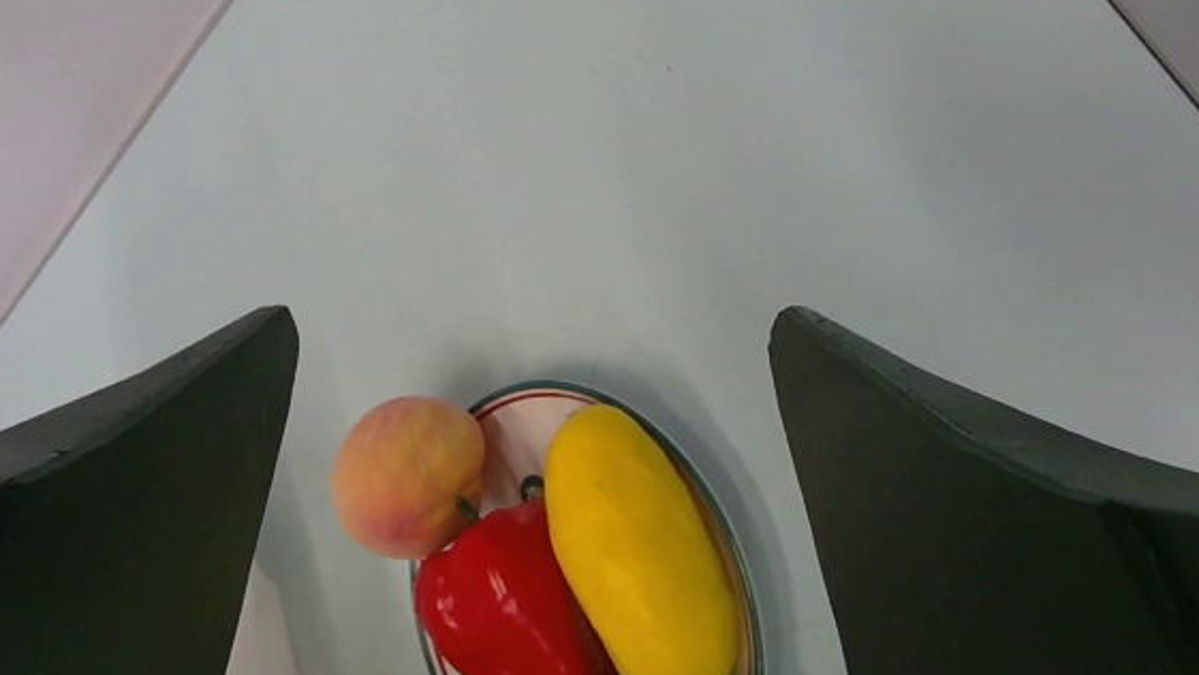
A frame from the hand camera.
The peach width? Use centimeters. -> 6.8 cm
please estimate depth for the peach
Use centimeters. -> 36.8 cm
